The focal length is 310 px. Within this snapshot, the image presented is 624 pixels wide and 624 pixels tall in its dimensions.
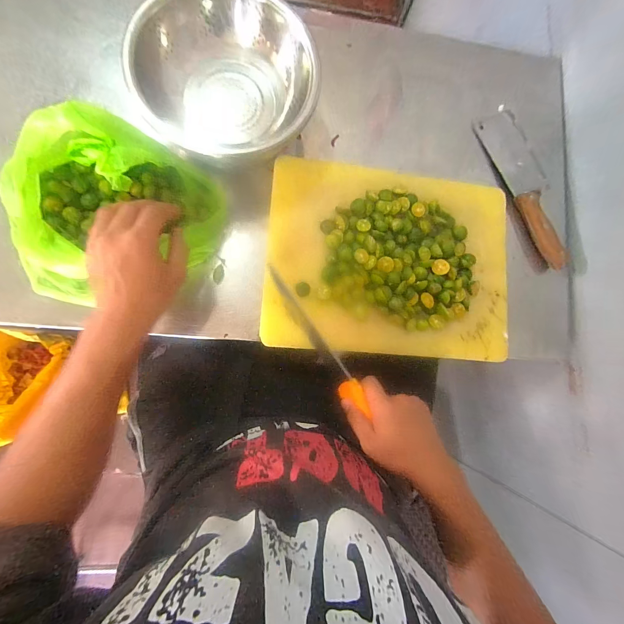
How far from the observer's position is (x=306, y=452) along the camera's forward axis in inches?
13.40

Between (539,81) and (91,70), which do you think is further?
(539,81)

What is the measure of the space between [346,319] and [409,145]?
0.34 m

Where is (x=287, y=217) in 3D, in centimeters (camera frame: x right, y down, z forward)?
(-3.8, -14.6, 47.8)

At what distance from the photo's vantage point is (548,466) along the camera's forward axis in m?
0.60

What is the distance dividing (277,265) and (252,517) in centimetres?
32.6

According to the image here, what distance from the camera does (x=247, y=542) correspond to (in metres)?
0.22

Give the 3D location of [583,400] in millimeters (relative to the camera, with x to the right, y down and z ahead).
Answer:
(464, 151, 531)

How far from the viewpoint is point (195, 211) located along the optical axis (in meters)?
0.47

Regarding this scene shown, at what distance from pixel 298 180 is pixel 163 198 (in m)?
0.20

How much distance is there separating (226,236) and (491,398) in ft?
2.32

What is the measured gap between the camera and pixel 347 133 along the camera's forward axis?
543mm

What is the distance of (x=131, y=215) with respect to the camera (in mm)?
317

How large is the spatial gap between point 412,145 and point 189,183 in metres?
0.39

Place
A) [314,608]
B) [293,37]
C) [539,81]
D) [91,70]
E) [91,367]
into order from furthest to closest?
[539,81]
[91,70]
[293,37]
[91,367]
[314,608]

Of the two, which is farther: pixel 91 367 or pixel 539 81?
pixel 539 81

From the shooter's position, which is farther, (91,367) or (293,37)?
(293,37)

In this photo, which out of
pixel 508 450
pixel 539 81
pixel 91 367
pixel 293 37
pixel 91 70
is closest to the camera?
pixel 91 367

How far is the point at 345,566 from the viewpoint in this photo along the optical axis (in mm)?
221

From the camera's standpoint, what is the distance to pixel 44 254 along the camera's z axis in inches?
15.28

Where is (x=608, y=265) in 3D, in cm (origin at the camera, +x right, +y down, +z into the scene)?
(46.8, -7.4, 49.4)

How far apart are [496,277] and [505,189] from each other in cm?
17.3

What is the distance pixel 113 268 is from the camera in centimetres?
29.9
